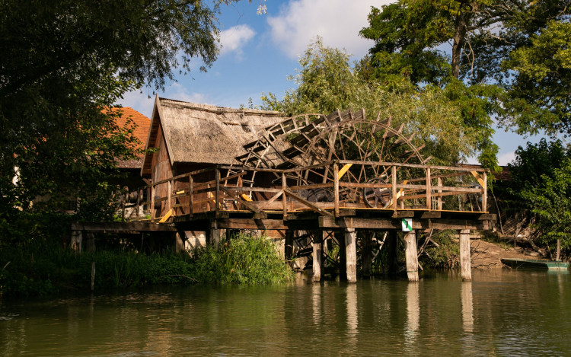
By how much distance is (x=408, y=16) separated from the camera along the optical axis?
28.7 meters

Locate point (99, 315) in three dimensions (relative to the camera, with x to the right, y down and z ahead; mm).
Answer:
(-3300, 2429, 10375)

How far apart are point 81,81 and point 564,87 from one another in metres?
24.1

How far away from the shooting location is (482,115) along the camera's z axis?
88.0 ft

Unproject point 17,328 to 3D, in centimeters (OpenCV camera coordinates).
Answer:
(-416, 233, 910)

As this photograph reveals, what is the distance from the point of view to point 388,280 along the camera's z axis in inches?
706

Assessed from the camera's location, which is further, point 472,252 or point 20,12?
point 472,252

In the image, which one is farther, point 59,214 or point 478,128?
point 478,128

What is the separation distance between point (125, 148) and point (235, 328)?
12026 mm

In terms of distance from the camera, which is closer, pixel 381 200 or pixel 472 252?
pixel 381 200

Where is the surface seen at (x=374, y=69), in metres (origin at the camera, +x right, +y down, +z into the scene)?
(4.55, -5.54, 29.78)

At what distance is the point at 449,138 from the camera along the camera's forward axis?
23.4 meters

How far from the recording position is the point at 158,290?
14.8m

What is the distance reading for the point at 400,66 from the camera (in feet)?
95.1

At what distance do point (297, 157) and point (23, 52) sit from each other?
1284 cm

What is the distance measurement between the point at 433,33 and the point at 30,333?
23677 mm

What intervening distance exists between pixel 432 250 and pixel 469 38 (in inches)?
604

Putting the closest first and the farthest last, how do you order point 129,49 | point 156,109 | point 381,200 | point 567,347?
point 567,347 → point 129,49 → point 381,200 → point 156,109

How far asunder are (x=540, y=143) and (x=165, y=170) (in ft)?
64.4

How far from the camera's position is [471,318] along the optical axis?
396 inches

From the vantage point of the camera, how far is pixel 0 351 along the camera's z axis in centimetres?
746

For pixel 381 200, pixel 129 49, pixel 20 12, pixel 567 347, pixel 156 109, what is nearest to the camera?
pixel 567 347

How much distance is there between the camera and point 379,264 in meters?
23.7
